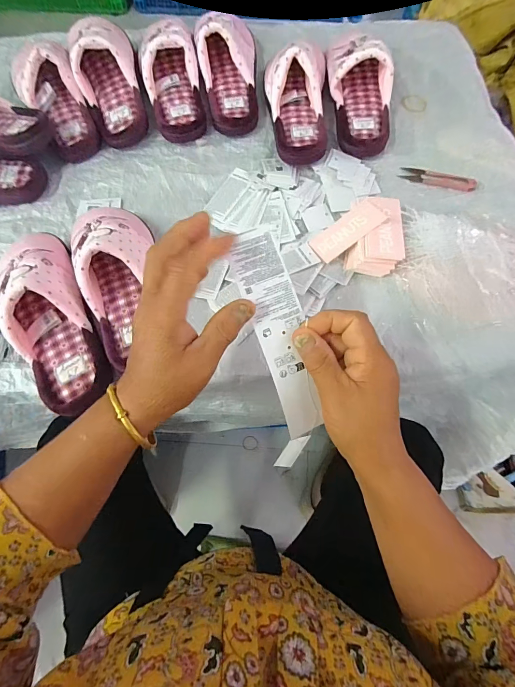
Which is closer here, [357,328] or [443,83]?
[357,328]

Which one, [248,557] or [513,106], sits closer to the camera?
[248,557]

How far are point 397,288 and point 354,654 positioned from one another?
361 mm

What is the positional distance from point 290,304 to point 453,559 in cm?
23.3

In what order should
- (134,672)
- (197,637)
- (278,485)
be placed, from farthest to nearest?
(278,485)
(197,637)
(134,672)

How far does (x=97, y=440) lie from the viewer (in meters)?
0.250

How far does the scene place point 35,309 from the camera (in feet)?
1.340

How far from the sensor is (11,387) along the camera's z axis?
404mm

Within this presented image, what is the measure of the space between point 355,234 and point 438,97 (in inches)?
12.24

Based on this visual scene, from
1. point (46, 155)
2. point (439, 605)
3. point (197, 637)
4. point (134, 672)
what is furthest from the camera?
point (46, 155)

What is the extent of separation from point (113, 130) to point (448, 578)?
67.2 centimetres

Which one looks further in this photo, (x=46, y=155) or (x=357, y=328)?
(x=46, y=155)

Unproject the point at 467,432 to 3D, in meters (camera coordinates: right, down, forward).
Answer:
(0.358, 0.151, 0.573)

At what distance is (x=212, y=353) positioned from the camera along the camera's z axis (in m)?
0.251

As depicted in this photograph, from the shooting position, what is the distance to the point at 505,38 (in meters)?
0.899

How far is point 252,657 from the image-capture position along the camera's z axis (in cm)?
22.9

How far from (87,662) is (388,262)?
46.4cm

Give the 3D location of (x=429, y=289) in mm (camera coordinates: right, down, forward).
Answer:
(210, -66, 411)

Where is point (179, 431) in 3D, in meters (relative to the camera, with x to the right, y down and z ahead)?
(-0.159, 0.178, 0.685)

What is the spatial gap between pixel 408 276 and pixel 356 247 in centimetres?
7.5

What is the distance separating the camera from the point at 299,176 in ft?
1.627

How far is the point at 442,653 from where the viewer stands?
0.860 ft

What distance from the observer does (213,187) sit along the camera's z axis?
1.627 ft
